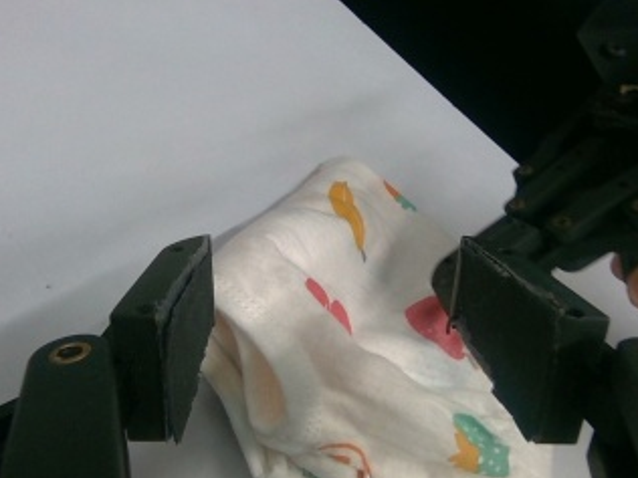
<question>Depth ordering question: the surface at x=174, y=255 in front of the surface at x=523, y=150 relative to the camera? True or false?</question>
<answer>true</answer>
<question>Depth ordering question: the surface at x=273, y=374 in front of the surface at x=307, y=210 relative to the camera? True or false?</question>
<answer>true</answer>
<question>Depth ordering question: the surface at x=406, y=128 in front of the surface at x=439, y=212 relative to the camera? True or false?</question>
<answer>false</answer>
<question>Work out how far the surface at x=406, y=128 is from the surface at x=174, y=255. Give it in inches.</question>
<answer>11.1</answer>
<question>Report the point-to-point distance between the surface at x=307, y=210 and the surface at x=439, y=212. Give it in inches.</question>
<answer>5.3</answer>
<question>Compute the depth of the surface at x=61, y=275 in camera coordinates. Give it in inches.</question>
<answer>5.3</answer>
